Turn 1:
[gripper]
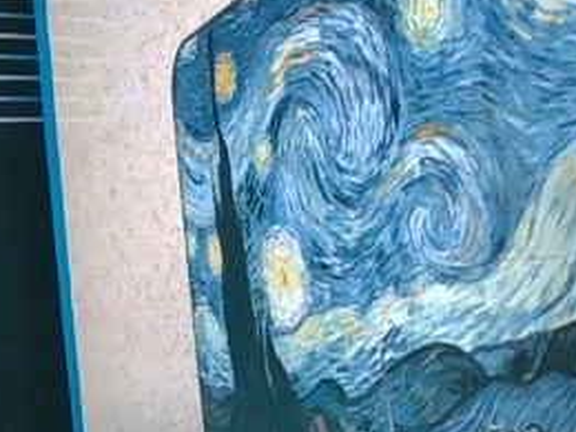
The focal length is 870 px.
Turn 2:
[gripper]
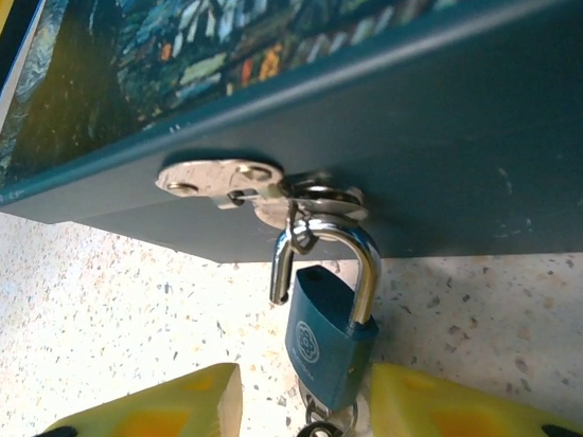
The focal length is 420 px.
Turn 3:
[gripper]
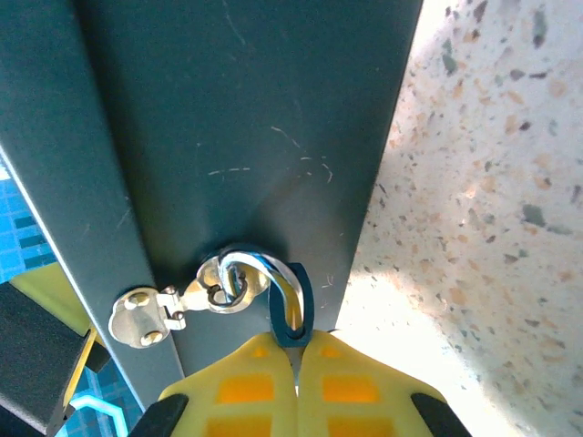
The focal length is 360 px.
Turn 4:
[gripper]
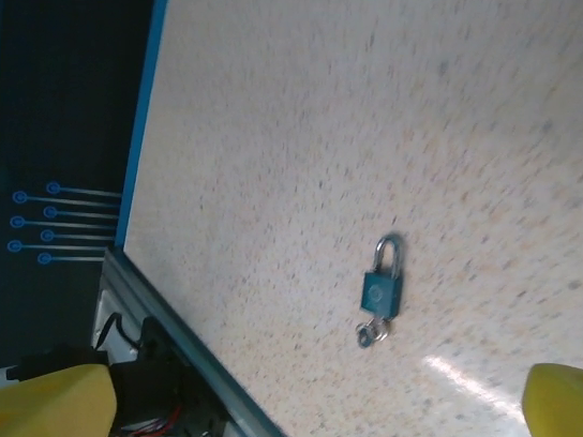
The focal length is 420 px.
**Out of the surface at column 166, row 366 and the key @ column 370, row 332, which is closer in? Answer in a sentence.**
The key @ column 370, row 332 sits closer.

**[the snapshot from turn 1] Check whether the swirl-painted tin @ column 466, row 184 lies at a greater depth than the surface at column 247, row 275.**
No.

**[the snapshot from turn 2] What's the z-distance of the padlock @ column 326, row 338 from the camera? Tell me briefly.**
Roughly 0.086 m.

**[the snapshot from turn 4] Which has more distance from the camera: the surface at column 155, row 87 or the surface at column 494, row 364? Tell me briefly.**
The surface at column 155, row 87, by depth.

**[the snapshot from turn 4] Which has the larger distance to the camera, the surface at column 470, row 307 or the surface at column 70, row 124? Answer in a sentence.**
The more distant is the surface at column 70, row 124.

